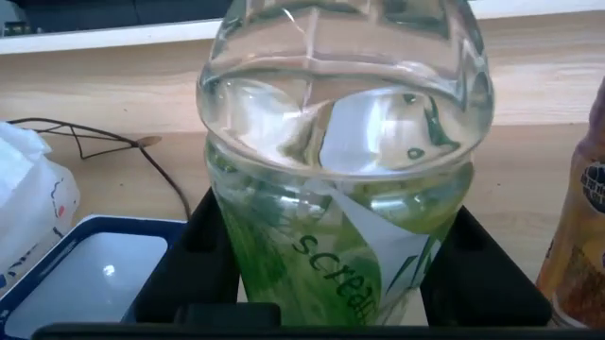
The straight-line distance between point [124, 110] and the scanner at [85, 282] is 36.5 centimeters.
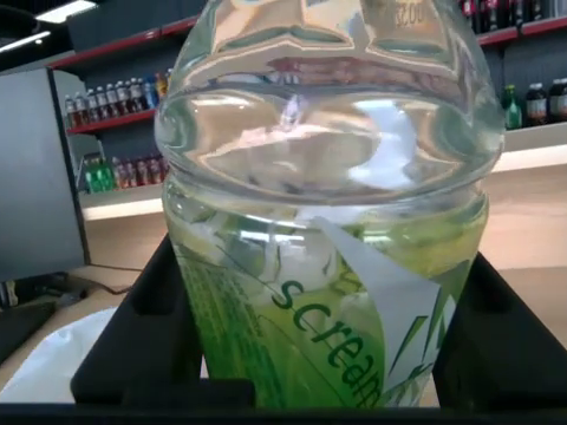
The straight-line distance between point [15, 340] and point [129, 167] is 162.2 centimeters.
